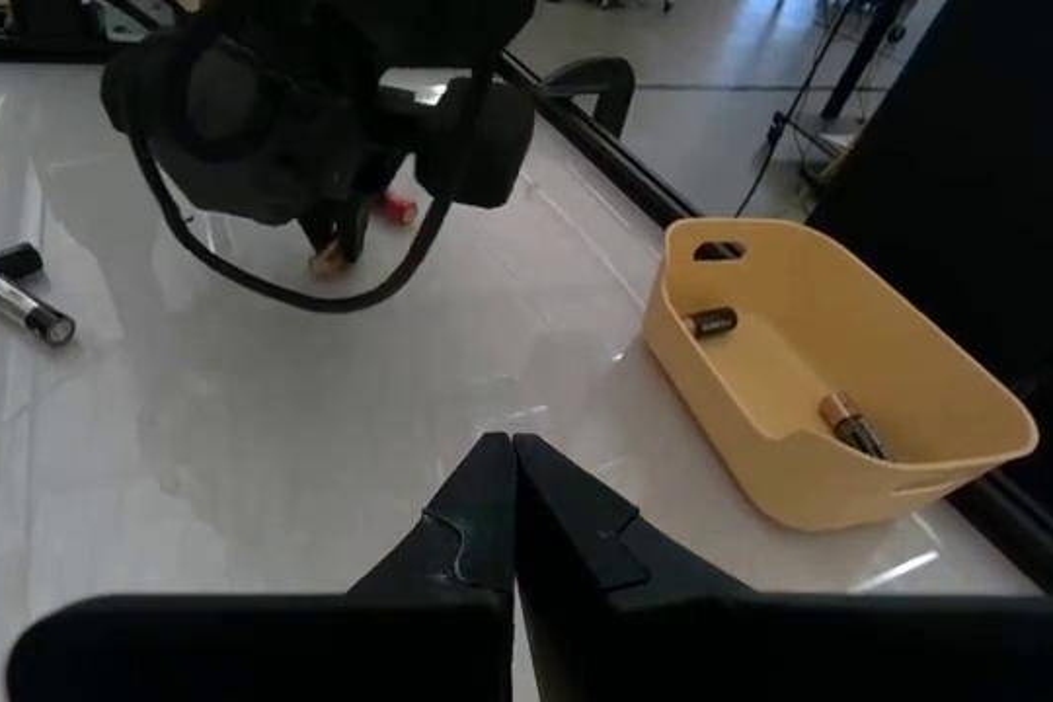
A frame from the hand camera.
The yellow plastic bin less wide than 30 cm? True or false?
True.

